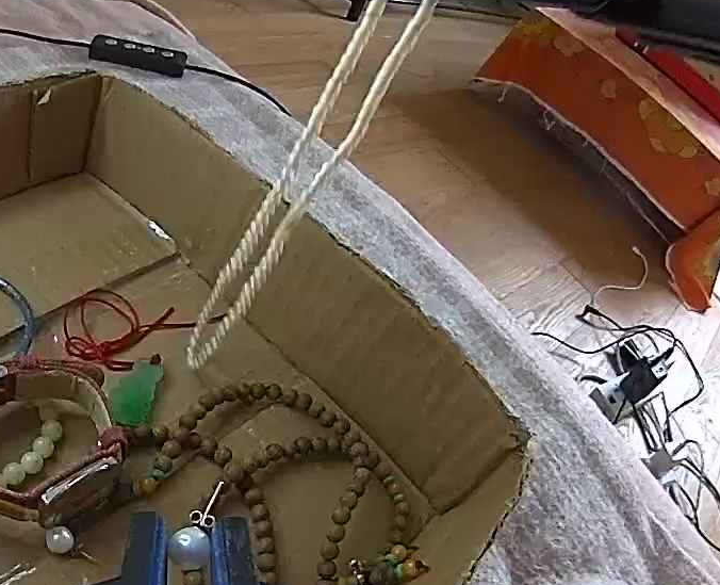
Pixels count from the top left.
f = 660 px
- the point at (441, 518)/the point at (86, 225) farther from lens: the point at (86, 225)
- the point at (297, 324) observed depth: 27.5 centimetres
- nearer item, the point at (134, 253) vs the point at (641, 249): the point at (134, 253)
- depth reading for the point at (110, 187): 30.8 centimetres
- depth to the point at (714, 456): 101.6 centimetres
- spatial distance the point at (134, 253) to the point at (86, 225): 2.8 centimetres
